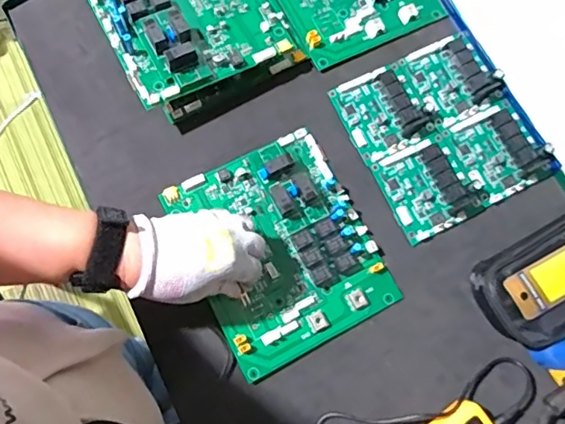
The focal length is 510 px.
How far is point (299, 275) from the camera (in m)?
0.491
